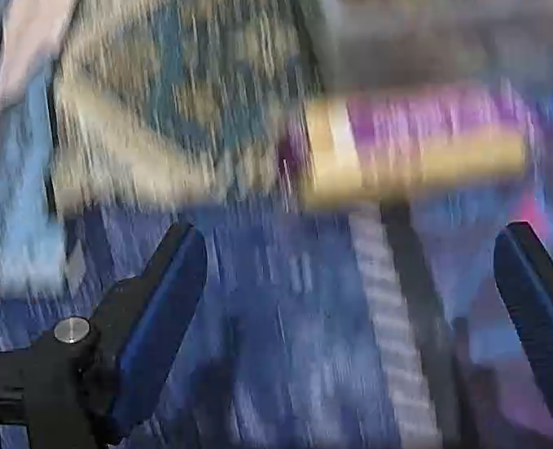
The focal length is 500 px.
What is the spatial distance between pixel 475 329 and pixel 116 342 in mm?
133

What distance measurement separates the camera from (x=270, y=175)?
21.1 centimetres

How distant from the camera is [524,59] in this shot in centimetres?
20.0

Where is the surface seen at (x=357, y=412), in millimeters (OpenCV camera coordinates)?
(25, 65, 162)

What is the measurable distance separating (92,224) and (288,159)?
89mm

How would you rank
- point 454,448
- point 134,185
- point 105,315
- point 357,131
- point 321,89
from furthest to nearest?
1. point 321,89
2. point 134,185
3. point 357,131
4. point 454,448
5. point 105,315

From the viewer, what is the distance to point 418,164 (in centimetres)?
18.5

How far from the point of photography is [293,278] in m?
0.187

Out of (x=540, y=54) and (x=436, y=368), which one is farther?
(x=540, y=54)

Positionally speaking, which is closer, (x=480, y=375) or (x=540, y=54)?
(x=480, y=375)

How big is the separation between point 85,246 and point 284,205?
87 mm

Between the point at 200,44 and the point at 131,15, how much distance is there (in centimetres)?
5.4

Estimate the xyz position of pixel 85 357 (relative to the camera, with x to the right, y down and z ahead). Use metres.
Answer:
(-0.032, 0.023, 0.078)

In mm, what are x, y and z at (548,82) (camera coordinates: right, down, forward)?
(139, -68, 222)

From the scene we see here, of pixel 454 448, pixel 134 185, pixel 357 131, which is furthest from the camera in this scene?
pixel 134 185

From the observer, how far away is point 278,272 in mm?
188

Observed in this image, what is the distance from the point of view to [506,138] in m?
0.185

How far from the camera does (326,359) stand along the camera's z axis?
6.73 inches

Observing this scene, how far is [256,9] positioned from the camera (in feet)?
0.851

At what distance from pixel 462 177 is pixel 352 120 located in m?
0.050

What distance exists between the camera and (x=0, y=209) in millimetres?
232

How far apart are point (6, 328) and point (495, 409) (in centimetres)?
19.7

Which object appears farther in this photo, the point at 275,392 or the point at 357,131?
the point at 357,131
